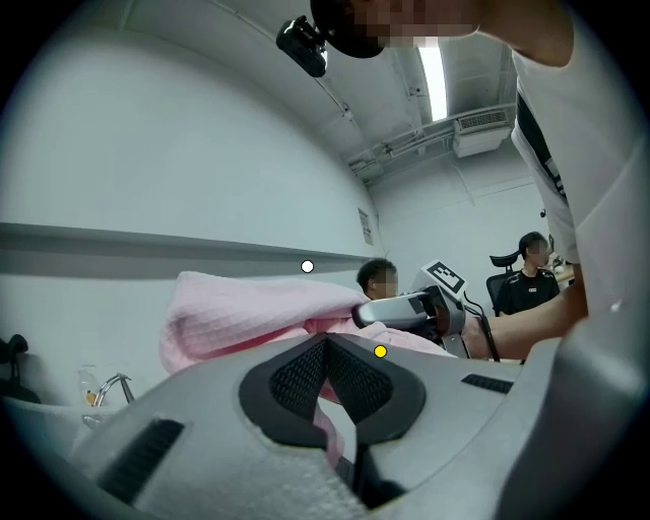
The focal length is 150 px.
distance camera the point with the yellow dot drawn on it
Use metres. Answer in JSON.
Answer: {"value_m": 0.08}
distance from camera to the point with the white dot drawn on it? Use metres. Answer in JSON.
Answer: {"value_m": 1.29}
